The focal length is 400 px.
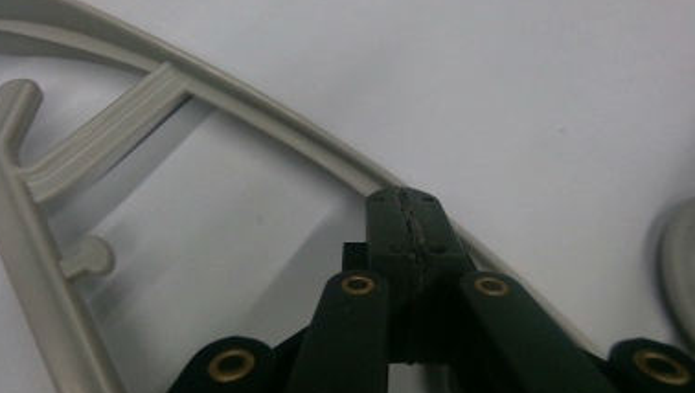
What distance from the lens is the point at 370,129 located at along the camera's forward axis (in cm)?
13.7

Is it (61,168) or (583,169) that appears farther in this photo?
(583,169)

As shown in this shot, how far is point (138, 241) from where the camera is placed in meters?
0.120

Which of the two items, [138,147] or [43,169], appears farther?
[138,147]

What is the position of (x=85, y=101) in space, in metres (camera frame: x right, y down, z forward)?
(-0.090, -0.032, 0.140)

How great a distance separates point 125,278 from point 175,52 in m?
0.067

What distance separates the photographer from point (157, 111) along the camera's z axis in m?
0.125

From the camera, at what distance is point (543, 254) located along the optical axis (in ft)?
0.394

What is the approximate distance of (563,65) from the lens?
15.0 centimetres

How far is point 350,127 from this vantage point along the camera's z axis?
13.7 cm

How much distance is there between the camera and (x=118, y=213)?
0.123 m

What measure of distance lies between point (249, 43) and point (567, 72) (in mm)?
122

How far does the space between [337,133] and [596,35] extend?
11.5 cm

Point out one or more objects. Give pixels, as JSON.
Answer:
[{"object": "hanger", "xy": [250, 105]}]

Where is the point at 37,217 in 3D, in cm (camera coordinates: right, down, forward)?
(-7.1, 0.5, 9.4)

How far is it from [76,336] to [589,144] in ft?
0.514

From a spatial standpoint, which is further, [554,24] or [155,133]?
[554,24]

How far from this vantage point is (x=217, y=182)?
128 millimetres
